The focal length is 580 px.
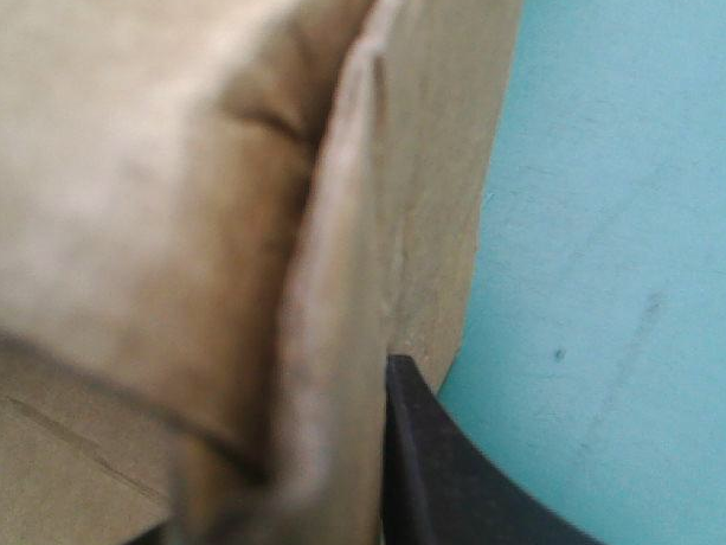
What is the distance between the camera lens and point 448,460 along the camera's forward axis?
8.2cm

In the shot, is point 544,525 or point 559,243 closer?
point 544,525

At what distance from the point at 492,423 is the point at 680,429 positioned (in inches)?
2.38

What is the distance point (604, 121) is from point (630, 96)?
0.59 inches

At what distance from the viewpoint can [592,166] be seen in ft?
0.761

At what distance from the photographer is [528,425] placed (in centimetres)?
20.9

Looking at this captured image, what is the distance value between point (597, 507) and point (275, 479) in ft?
0.519

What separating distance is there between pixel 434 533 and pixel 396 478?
25 mm

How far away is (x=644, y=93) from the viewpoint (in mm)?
236

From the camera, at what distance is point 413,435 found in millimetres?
88

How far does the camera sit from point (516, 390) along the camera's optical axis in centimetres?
21.3

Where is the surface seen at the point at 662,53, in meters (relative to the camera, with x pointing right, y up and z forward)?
(0.123, 0.090, 0.240)

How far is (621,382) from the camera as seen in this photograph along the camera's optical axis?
0.207m

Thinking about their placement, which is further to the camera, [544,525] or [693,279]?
[693,279]

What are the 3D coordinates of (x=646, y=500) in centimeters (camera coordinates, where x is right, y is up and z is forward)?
(9.1, -7.3, 19.6)

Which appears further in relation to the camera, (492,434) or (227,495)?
(492,434)

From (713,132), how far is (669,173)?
24mm

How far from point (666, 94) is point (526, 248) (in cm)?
8.5

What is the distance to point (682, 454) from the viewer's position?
0.197 m

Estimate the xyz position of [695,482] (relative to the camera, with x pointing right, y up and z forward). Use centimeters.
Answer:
(10.7, -6.7, 19.4)

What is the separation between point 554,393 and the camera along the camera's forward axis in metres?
0.210
